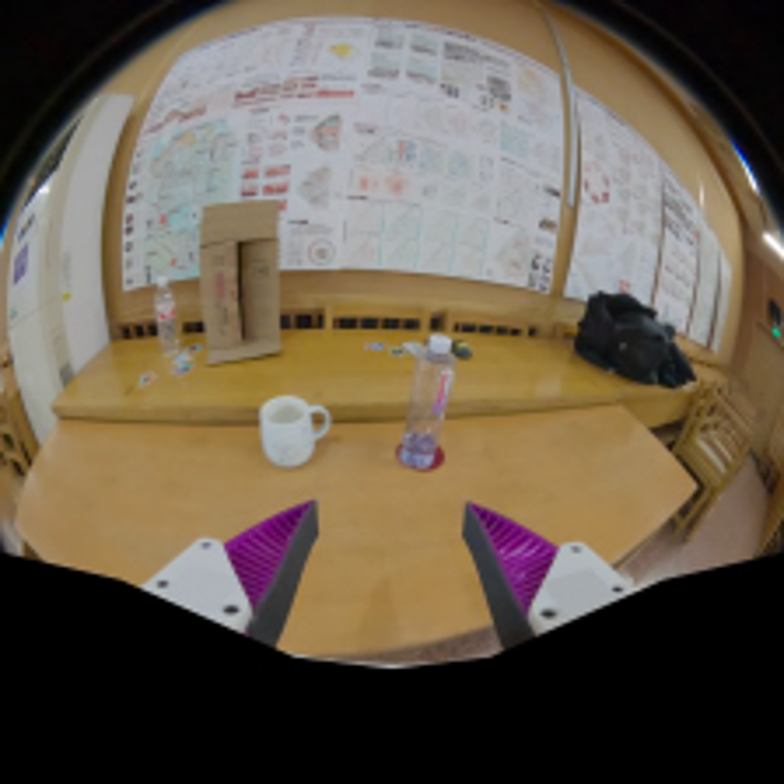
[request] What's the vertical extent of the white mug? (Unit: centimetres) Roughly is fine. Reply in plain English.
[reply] It stands 10 centimeters high.
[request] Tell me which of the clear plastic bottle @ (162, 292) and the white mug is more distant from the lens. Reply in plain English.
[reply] The more distant is the clear plastic bottle.
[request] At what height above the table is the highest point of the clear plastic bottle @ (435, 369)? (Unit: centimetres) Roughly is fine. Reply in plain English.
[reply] It reaches 23 centimeters.
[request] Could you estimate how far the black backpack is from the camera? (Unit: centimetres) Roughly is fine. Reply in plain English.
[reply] Roughly 84 centimeters from the viewpoint.
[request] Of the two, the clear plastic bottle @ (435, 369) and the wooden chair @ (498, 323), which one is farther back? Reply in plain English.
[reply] The wooden chair lies farther out.
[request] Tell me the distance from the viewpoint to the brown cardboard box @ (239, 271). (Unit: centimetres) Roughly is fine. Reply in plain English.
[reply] Depth: 72 centimeters.
